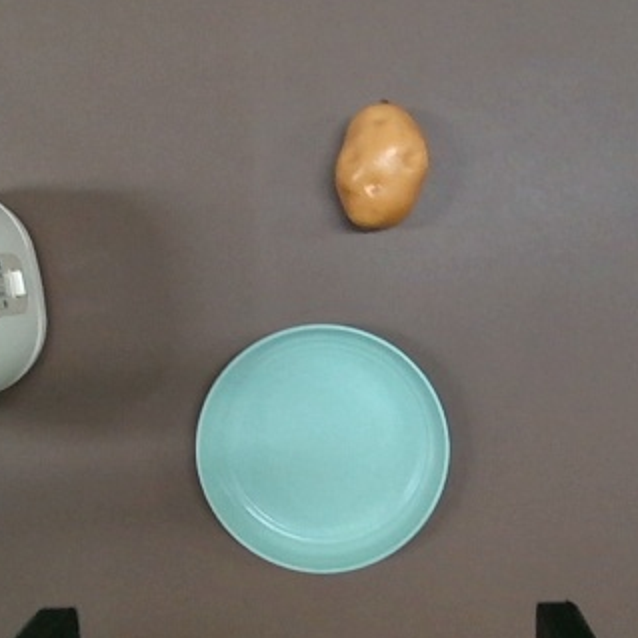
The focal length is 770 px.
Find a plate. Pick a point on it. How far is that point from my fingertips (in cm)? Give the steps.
Where the fingertips would meet: pixel (316, 596), depth: about 15.5 cm
Plate: pixel (323, 431), depth: about 62.0 cm
Forward = object depth - fingertip depth = 62.0 - 15.5 = 46.5 cm
Right of the fingertips: about -2.4 cm
Down from the fingertips: about 2.6 cm
Distance = sqrt(forward^2 + right^2 + down^2) = sqrt(46.5^2 + (-2.4)^2 + 2.6^2) = 46.6 cm
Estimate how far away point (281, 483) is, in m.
0.622
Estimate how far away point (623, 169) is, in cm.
60.7
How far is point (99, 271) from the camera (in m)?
0.615
